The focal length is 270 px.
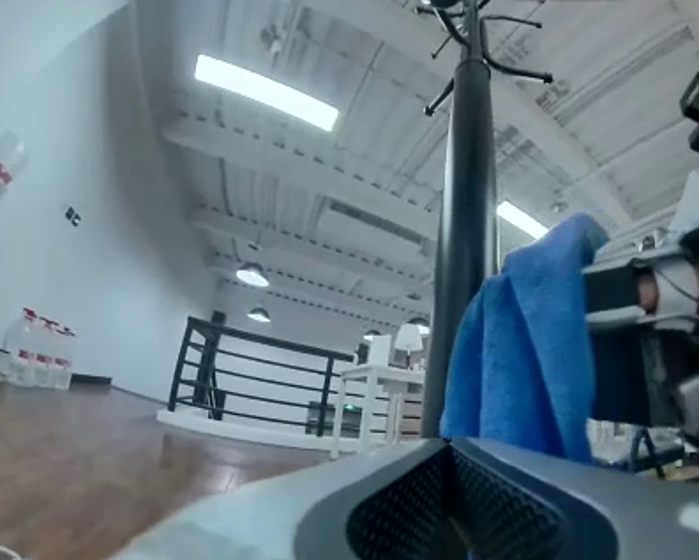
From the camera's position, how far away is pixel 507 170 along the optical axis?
262.2 centimetres

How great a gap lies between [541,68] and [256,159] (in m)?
2.999

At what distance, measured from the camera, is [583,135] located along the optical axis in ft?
5.909

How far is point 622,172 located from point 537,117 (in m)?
1.553

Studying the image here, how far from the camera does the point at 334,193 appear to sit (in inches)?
131.91

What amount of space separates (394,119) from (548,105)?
1.490 meters

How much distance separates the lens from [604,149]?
1.794 m

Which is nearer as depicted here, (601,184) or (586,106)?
(586,106)

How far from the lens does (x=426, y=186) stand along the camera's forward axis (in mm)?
3282

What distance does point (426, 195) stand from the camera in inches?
135.58

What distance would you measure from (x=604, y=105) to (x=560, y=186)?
1.212 metres

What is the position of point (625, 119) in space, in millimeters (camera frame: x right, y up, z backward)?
(2398, 1651, -1415)

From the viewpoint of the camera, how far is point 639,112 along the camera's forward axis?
1273 millimetres

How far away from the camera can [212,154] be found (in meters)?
3.135

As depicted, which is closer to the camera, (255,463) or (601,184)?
(255,463)

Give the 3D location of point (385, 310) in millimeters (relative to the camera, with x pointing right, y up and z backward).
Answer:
(839, -714, -6288)

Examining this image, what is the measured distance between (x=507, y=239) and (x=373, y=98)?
2821mm

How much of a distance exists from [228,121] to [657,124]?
178.47 inches

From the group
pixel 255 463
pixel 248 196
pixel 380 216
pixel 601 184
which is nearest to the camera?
pixel 255 463

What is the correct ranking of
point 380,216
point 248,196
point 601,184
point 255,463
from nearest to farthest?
1. point 255,463
2. point 601,184
3. point 380,216
4. point 248,196

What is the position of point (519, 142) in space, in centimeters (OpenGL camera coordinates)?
(165.4, 150.2, -222.2)

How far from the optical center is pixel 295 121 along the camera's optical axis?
281.1cm

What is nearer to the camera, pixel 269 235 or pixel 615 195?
pixel 615 195
